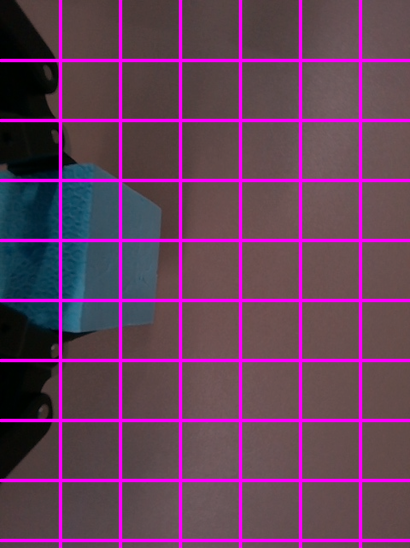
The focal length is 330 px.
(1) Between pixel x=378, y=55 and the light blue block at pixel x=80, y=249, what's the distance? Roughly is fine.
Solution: About 234 millimetres
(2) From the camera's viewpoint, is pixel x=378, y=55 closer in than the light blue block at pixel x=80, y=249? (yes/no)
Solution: No
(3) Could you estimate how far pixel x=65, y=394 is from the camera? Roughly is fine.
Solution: About 241 millimetres
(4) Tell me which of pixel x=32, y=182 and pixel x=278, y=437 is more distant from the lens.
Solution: Pixel x=278, y=437
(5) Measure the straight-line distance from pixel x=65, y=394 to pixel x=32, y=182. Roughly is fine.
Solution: About 174 millimetres
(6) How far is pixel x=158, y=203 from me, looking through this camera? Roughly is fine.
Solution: About 235 millimetres
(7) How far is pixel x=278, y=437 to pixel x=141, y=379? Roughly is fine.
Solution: About 102 millimetres
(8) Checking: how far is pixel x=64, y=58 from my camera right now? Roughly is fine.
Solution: About 247 millimetres
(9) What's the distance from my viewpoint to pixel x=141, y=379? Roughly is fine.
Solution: About 234 millimetres
